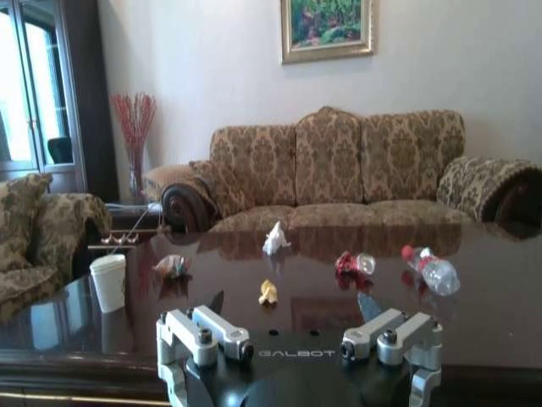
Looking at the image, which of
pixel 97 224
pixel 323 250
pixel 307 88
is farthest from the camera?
pixel 307 88

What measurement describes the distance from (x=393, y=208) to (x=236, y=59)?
1686 millimetres

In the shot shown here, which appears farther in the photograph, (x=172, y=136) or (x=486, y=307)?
(x=172, y=136)

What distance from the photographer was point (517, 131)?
2.209 meters

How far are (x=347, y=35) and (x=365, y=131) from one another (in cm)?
69.5

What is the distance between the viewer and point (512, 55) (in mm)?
2161

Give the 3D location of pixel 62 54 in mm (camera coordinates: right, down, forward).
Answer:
(-1818, -986, 2328)

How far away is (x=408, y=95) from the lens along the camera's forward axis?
232.3 centimetres

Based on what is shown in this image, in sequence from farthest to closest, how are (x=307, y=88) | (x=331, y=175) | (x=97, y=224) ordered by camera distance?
(x=307, y=88), (x=331, y=175), (x=97, y=224)

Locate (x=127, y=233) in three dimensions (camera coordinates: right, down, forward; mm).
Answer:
(-1062, 137, 1973)

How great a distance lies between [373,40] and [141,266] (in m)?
2.241

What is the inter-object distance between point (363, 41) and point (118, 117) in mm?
2432

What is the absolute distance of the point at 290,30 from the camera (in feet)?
7.930

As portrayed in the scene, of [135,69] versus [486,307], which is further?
[135,69]

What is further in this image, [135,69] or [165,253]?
[135,69]

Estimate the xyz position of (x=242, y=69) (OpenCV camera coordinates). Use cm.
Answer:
(-29.3, -95.8, 253.0)

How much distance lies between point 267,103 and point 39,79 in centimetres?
204.6

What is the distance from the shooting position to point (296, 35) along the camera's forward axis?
2415 millimetres

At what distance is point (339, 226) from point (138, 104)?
2295 millimetres

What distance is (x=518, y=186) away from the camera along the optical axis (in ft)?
4.711

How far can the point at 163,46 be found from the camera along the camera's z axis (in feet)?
8.580

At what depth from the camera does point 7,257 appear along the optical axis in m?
1.215

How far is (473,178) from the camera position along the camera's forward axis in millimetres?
1647
